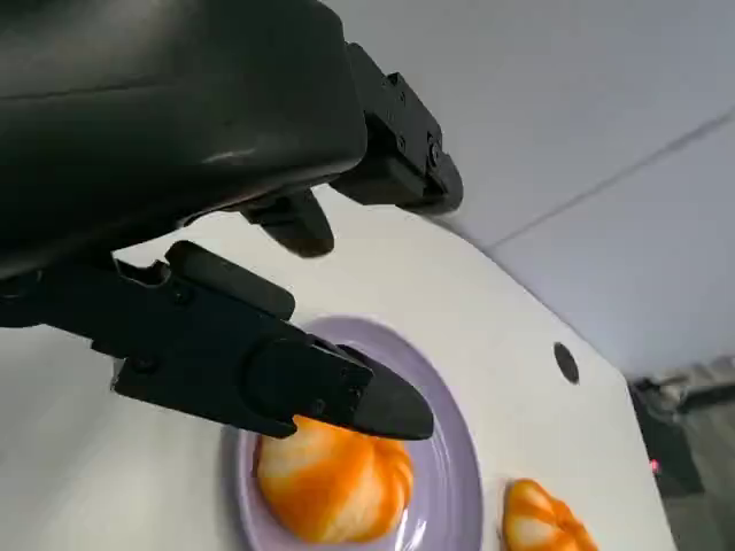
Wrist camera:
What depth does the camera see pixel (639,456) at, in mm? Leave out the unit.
638
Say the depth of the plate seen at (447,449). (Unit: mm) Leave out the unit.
361
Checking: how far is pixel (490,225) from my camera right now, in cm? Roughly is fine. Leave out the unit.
56
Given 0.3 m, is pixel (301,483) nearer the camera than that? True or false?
True
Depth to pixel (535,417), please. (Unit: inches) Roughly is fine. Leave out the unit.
20
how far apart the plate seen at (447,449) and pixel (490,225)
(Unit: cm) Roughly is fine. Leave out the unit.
30
